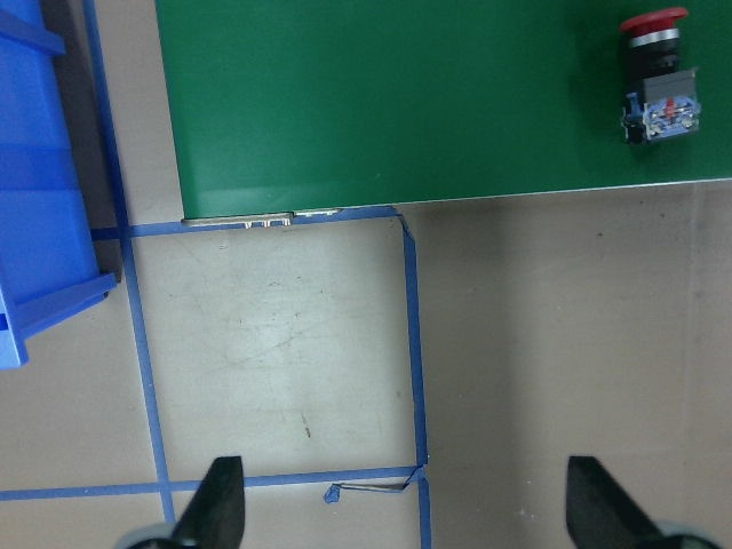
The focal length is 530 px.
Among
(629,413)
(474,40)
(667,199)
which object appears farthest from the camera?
(629,413)

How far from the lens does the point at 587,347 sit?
463 mm

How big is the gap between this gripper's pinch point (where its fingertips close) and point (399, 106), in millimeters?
260

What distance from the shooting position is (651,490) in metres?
0.488

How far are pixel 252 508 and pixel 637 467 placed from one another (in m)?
0.356

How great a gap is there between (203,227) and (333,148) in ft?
0.489

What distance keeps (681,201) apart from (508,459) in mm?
267

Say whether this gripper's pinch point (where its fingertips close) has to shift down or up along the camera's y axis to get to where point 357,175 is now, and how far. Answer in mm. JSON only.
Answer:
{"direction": "up", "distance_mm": 127}

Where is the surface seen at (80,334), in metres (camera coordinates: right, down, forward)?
(-0.251, 0.050, 0.461)

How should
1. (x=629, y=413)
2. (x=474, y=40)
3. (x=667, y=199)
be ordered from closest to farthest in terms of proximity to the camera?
(x=474, y=40) < (x=667, y=199) < (x=629, y=413)

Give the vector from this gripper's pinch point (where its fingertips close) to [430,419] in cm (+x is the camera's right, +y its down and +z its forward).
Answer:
(4.3, 7.0, 31.5)

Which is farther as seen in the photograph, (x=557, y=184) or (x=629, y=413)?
(x=629, y=413)

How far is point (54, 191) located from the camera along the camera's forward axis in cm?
39.0

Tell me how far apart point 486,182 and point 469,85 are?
0.065m

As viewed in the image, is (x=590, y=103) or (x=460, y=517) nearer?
(x=590, y=103)

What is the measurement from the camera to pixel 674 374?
1.534 feet

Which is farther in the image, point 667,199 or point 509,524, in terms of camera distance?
point 509,524

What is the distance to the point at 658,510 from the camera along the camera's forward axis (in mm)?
491

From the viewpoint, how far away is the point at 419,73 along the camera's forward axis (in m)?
0.352

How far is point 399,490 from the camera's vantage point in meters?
0.488

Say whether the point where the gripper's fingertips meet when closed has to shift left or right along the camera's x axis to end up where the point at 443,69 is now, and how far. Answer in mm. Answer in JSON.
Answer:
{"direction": "right", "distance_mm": 37}

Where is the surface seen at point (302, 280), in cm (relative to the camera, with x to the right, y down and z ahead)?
(-5.7, 0.3, 45.3)

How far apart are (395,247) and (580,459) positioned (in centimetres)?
31.7

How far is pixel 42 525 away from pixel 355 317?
358mm

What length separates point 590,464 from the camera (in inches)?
5.39

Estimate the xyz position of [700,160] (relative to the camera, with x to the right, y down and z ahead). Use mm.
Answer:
(226, -79, 361)

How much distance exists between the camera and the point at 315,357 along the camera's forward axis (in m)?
0.465
